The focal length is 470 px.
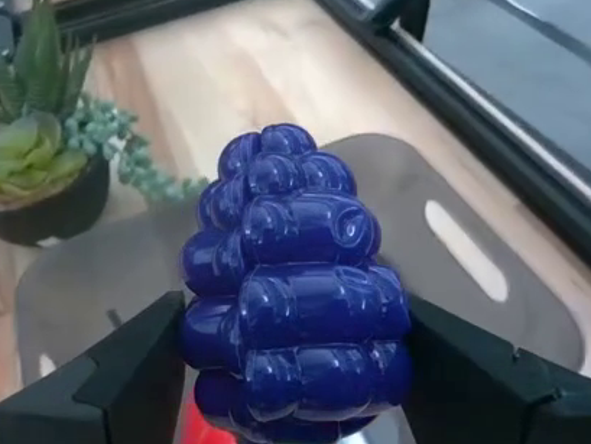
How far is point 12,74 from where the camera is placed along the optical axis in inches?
10.20

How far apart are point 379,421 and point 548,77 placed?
192.7 centimetres

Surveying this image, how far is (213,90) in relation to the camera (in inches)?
15.99

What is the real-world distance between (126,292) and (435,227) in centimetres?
16.5

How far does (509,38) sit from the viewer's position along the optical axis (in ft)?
6.563

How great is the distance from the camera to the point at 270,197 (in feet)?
0.289

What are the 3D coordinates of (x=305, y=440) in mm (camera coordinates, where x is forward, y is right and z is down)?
(83, 2, 39)

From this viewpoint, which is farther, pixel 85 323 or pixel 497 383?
pixel 85 323

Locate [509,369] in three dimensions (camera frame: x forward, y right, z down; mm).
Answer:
(71, 30, 21)

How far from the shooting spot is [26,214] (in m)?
0.254

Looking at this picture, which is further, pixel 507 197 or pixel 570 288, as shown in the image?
pixel 507 197

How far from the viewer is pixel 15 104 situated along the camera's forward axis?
26.2cm

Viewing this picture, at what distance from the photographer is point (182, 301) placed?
0.097 meters

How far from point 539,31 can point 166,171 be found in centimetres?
211.8

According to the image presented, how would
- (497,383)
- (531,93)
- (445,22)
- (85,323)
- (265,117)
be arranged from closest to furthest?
(497,383) → (85,323) → (265,117) → (531,93) → (445,22)

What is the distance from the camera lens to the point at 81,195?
0.901ft

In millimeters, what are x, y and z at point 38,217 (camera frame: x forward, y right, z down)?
(260, -151, -3)

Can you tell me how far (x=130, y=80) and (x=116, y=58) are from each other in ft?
0.144

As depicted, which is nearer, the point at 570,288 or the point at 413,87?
the point at 570,288

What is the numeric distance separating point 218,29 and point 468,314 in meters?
0.371

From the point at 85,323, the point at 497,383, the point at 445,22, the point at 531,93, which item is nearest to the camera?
the point at 497,383

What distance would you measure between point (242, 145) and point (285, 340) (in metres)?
0.044

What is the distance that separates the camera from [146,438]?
0.235 feet
